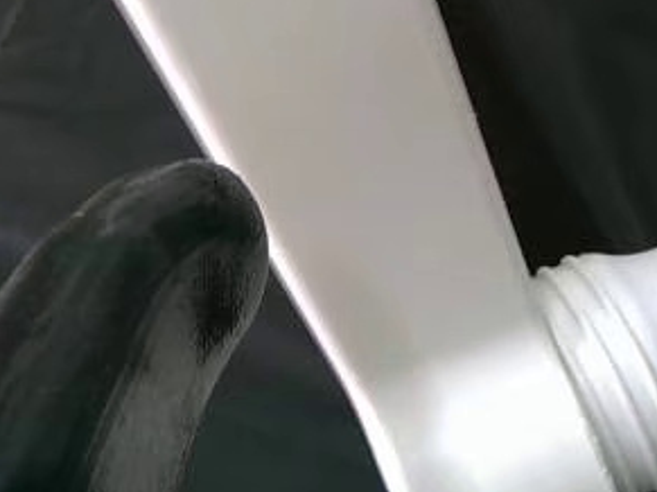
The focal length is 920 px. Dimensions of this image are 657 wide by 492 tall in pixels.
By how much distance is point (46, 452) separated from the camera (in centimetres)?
6.3

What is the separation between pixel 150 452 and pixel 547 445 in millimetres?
100

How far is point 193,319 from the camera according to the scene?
0.276 ft

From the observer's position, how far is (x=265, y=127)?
4.93 inches

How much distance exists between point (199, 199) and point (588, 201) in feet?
0.566

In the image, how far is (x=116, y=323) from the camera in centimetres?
7.1

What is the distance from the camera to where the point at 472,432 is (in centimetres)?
16.4

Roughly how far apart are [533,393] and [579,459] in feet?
0.042

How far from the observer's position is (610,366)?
6.28 inches

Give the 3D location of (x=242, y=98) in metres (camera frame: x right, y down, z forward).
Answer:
(-0.011, -0.020, 0.122)

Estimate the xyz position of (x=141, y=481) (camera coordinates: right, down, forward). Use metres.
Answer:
(-0.014, 0.017, 0.074)

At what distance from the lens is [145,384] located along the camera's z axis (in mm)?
73

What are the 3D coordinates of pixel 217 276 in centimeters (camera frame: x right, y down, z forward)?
(-1.0, 0.3, 9.0)

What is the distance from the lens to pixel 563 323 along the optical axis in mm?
164

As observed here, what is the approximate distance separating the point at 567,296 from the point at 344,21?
0.075m

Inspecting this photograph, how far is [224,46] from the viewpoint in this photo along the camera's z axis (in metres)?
0.117
